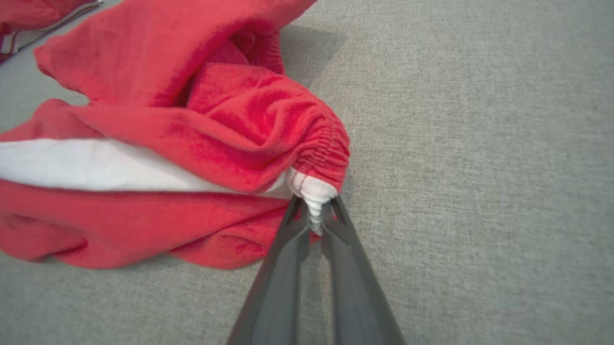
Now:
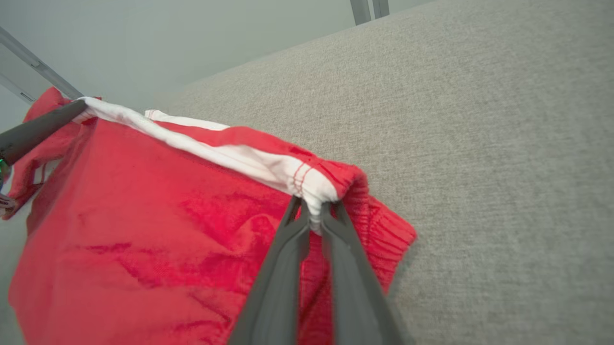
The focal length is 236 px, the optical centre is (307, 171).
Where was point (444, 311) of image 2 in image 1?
[405, 135]
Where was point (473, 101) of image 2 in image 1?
[458, 15]
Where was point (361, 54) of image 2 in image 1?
out of view
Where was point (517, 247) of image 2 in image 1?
[466, 103]
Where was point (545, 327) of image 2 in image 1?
[474, 147]
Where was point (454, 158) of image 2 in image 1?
[434, 48]
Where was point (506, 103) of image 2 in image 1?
[483, 19]
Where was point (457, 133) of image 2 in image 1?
[441, 33]
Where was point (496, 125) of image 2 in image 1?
[472, 32]
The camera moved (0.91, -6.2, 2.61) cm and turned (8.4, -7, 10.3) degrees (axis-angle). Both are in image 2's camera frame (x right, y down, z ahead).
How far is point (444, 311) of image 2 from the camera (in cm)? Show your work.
Match in image 1: (405, 135)
Lens distortion: small
Without the rotation = (405, 135) rotated by (-8.4, 7, -10.3) degrees = (433, 148)
Parallax in y = 148 - 311 = -163 px
Pixels from centre = 148 - 171 = -23 px
Depth = (focal length * move down - pixels from centre * move ahead) / parallax = (236 * (-6.2) - (-23) * 2.61) / (-163) = (-1463.2 - (-60.03)) / (-163) = -1403.17 / (-163) = 8.6 cm
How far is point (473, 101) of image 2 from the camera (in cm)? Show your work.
Match in image 1: (458, 15)
Lens distortion: too large to triangulate
Estimated depth ~ 13.2 cm
